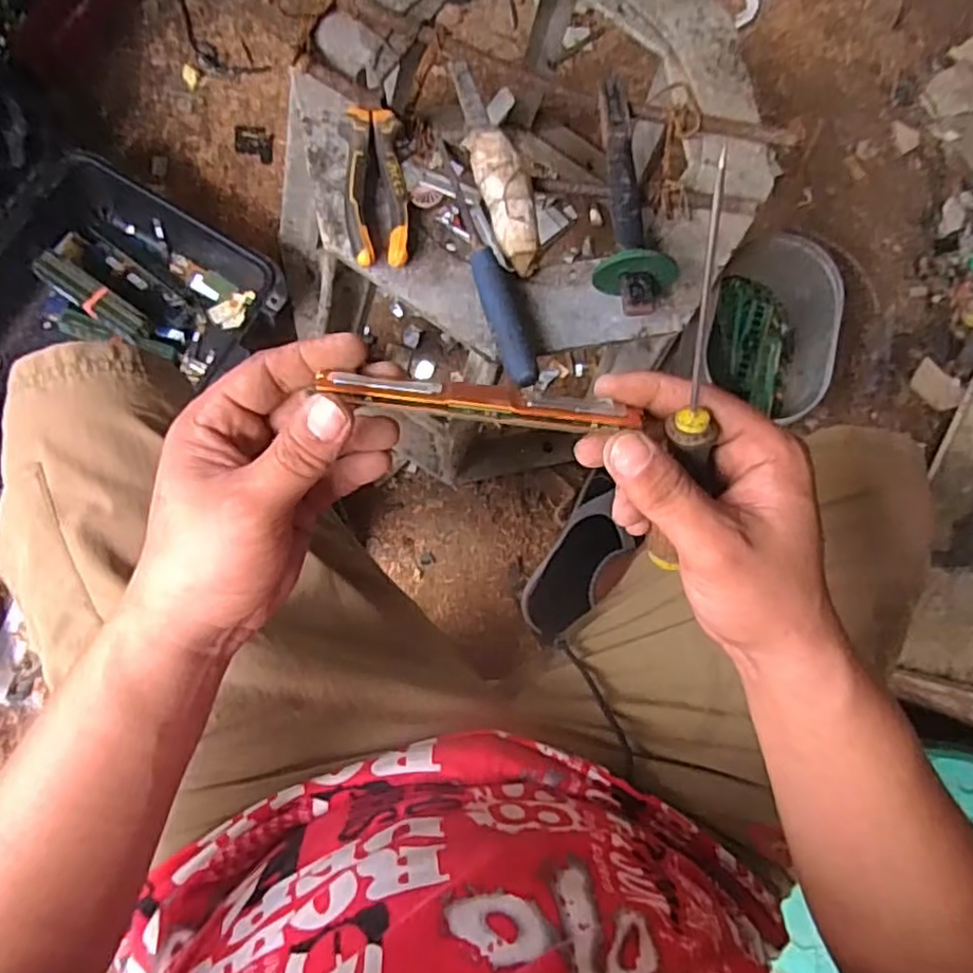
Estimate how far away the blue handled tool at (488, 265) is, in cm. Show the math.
Edges: (439, 138), (528, 386)
Physical span parallel to the image plane ≈ 20.6 cm
Span in pixels = √((528 − 439)² + (386 − 138)²) = 263 px
Focal length ≈ 680 px
Depth = focal length × physical span ÷ span in pixels = 680 × 20.6 ÷ 263 = 53.3 cm
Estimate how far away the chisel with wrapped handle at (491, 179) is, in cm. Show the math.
Edges: (459, 60), (533, 270)
Physical span parallel to the image plane ≈ 18.3 cm
Span in pixels = √((533 − 459)² + (270 − 60)²) = 223 px
Depth = focal length × physical span ÷ span in pixels = 680 × 18.3 ÷ 223 = 55.8 cm
